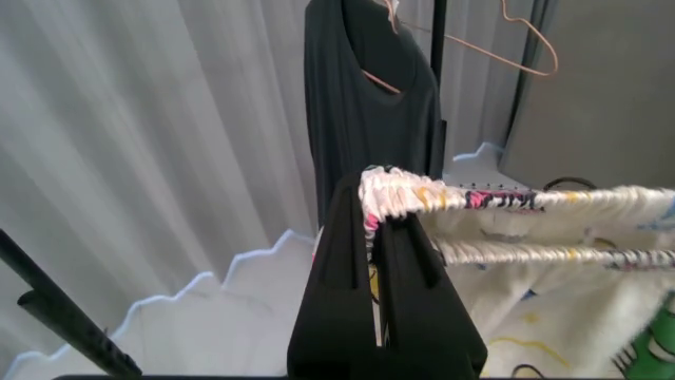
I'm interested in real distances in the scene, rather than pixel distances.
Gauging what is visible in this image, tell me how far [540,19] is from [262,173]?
1.286 metres

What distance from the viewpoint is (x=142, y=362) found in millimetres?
1133

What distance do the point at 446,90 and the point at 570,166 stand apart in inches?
23.76

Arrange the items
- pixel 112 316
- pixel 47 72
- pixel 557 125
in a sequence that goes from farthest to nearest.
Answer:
pixel 557 125
pixel 112 316
pixel 47 72

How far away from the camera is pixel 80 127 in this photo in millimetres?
900

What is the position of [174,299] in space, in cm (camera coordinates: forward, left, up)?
(130.9, 61.9, -40.8)

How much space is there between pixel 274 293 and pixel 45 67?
95.5 centimetres

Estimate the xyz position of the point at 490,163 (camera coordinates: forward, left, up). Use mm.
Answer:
(1772, -812, 158)

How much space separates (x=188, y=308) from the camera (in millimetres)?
1272

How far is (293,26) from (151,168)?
0.616 m

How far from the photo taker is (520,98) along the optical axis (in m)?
1.520

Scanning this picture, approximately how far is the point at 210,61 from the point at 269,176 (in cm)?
46.3

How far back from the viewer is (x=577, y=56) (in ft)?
4.152

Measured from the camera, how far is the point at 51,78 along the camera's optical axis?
816 millimetres

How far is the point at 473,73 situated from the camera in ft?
4.941

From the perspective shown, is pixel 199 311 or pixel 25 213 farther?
pixel 199 311

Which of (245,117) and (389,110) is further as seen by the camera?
(245,117)

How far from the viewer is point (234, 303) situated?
127.2 cm

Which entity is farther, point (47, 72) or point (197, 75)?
point (197, 75)

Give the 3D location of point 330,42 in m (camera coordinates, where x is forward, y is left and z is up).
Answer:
(0.496, 0.006, 0.220)

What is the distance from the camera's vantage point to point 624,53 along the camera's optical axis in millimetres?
1143

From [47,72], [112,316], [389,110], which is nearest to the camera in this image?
[389,110]

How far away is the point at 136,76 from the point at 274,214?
0.695 m
